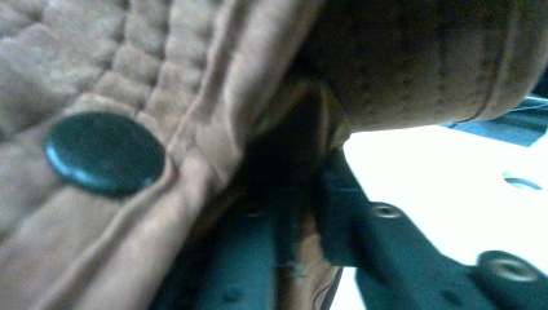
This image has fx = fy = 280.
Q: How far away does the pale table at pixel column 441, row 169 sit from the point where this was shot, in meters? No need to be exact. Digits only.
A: 0.42
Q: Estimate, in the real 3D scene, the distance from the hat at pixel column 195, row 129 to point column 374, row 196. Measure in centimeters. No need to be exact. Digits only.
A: 38
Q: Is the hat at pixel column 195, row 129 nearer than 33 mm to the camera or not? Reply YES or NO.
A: NO
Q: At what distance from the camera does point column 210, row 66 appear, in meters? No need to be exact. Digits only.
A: 0.06
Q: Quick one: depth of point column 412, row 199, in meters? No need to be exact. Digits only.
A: 0.38
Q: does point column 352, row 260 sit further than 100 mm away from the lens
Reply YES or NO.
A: NO
